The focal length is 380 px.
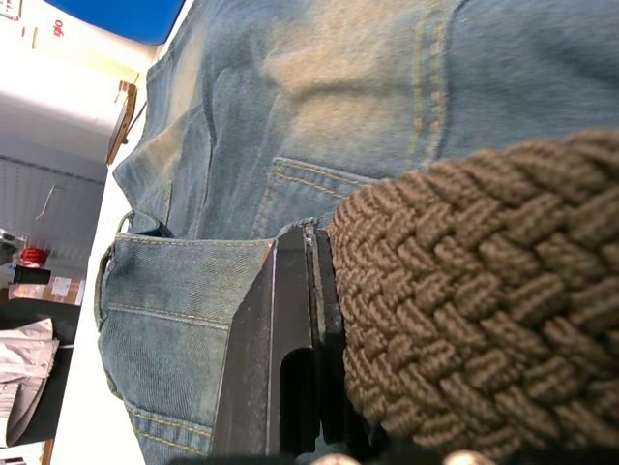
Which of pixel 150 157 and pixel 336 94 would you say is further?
pixel 150 157

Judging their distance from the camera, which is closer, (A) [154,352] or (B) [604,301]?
(B) [604,301]

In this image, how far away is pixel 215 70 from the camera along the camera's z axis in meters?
0.295

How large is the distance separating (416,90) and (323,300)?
10.1 cm

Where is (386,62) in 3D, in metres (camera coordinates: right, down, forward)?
(0.031, -0.065, 0.147)

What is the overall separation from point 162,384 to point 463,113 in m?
0.202

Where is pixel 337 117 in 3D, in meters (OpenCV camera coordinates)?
(0.013, -0.051, 0.172)

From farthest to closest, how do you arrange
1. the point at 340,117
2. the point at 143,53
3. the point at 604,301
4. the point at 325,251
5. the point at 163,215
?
the point at 143,53 → the point at 163,215 → the point at 340,117 → the point at 325,251 → the point at 604,301

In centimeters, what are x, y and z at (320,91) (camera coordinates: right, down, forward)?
(0.6, -6.7, 18.4)

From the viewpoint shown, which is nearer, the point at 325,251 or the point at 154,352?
the point at 325,251

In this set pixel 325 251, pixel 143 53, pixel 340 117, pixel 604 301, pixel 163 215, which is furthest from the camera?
pixel 143 53

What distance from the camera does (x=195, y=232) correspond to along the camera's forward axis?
0.262m

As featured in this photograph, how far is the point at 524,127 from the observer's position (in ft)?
0.339

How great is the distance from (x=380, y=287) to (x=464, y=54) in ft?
0.310

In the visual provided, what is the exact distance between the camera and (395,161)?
0.142 meters

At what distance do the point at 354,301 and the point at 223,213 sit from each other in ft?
0.617

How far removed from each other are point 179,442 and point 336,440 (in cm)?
16.9

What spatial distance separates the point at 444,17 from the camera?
0.415 feet

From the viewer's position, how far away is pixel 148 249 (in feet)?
0.824

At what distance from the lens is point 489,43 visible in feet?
0.365

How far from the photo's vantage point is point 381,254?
0.060 meters

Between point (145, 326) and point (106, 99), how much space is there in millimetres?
693

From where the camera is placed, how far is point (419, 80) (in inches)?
5.26
